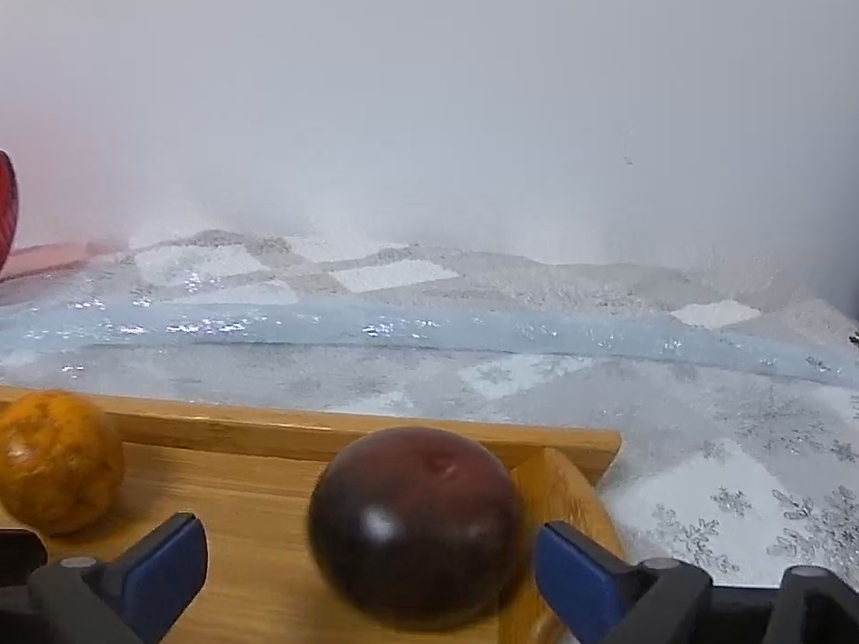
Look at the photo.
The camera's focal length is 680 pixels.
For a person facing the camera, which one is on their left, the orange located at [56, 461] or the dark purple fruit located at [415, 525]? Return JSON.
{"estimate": "the dark purple fruit"}
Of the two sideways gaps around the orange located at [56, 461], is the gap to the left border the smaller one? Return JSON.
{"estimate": "yes"}
